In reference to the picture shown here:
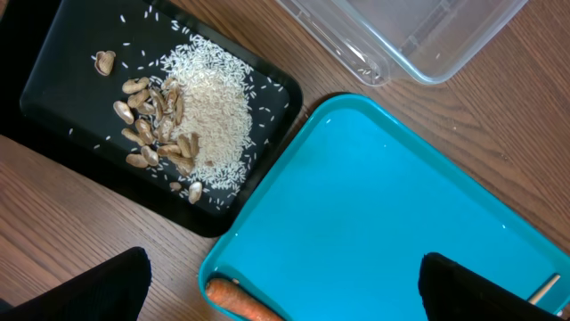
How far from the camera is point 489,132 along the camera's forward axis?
1.095ft

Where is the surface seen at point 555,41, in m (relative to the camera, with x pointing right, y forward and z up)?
(0.297, 0.316, 0.132)

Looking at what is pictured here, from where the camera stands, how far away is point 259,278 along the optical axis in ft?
1.162

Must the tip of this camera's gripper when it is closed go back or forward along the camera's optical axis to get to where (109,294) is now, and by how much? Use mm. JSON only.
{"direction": "back", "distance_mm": 21}

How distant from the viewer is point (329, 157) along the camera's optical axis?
328 millimetres

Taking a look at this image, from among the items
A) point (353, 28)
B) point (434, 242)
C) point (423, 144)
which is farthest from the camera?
point (434, 242)

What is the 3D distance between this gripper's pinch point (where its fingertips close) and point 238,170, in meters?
0.237

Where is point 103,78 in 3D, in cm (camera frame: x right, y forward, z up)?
(-18.9, 29.8, 8.5)

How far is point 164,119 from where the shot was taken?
0.305 m

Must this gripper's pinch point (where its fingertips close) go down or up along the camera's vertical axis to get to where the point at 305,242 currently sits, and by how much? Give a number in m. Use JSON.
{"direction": "down", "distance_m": 0.063}

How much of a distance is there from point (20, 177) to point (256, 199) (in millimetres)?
263

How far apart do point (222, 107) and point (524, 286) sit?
1.464ft

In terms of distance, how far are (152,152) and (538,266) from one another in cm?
49.7

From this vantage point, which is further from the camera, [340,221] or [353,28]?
[340,221]

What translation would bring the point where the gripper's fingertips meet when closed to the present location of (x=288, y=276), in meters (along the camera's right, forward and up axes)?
(0.004, 0.261, -0.109)

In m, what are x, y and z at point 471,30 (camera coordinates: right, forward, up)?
(0.149, 0.230, 0.105)

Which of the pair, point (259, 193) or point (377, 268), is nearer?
point (259, 193)

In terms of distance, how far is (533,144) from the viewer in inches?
13.36

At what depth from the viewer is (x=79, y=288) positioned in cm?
6.5

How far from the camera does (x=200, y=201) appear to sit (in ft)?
1.083

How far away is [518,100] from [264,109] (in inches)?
11.43

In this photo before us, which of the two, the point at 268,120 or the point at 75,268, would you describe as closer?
the point at 268,120

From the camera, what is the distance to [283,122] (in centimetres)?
31.7

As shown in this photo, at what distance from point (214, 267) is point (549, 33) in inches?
18.12

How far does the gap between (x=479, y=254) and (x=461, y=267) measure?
358mm

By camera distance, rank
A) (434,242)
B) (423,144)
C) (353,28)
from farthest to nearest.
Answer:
(434,242)
(423,144)
(353,28)

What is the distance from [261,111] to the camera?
1.029 ft
